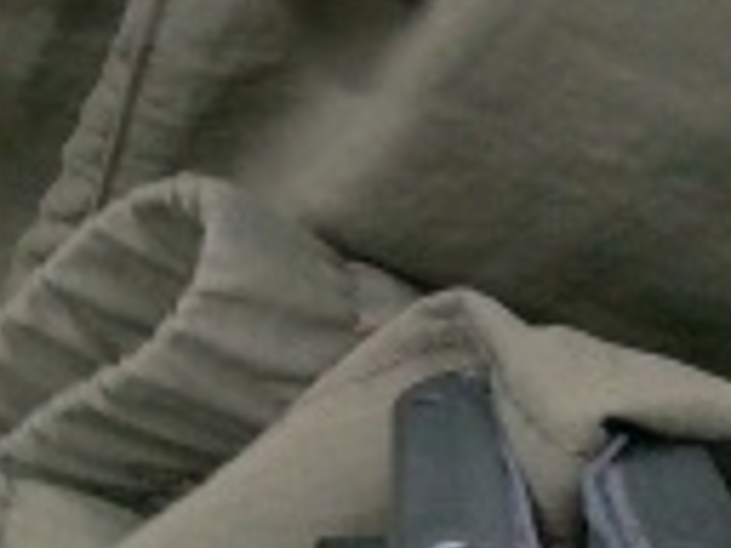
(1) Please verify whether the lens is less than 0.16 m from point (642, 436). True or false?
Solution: true
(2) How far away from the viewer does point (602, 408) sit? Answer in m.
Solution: Somewhere near 0.091 m.
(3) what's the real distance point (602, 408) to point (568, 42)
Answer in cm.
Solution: Straight line: 3.2 cm.
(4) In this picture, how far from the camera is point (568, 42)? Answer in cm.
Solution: About 10.5 cm from the camera.
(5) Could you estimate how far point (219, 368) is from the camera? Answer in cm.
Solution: Around 11.8 cm.
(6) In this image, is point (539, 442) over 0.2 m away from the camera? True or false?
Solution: false
